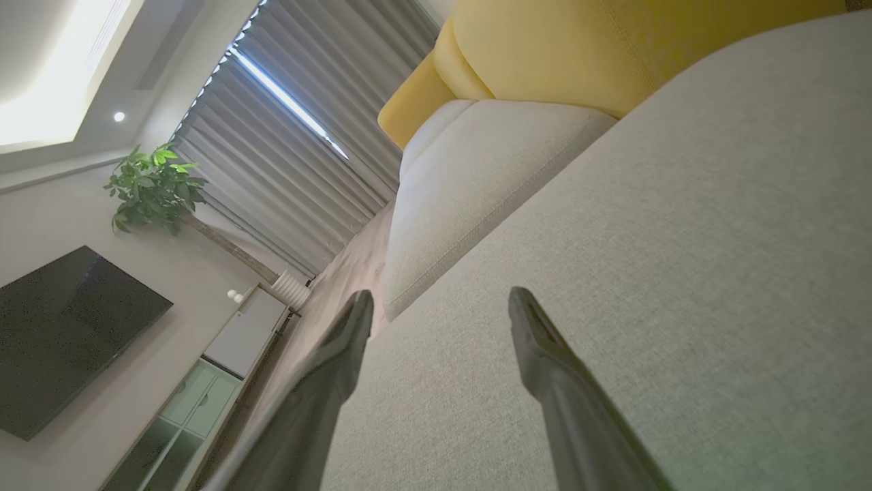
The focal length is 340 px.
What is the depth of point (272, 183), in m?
3.584
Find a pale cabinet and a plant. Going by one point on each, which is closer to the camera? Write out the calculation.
Pale cabinet: pixel (225, 354), depth ≈ 226.8 cm
Plant: pixel (154, 184), depth ≈ 272.1 cm
Compare the depths: 226.8 < 272.1
Closer: pale cabinet
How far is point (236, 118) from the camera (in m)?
3.281
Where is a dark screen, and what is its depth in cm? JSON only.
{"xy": [62, 333], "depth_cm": 183.5}
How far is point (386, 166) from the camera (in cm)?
356.5
